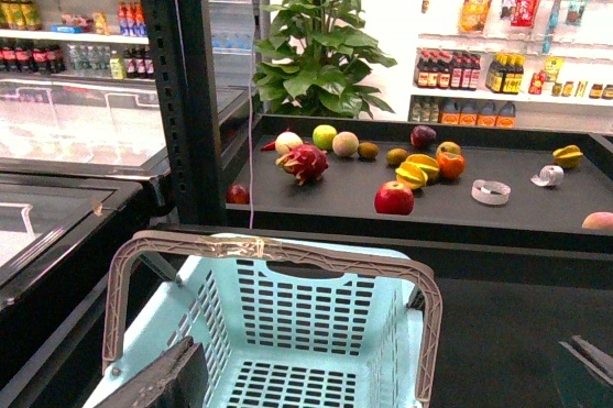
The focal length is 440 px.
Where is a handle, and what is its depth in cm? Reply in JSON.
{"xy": [148, 243], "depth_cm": 38.6}
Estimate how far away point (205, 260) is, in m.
0.58
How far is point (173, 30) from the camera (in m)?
0.71
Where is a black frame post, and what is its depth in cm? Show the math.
Position in the image: (176, 21)
Edge pixels: (162, 112), (216, 107)
Size in pixels = √((216 − 162)² + (112 − 107)²) = 54 px
Actual size ≈ 9.4 cm
Depth = focal length × actual size / size in pixels = 440 × 9.4 / 54 = 76.6 cm
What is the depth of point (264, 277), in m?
0.63
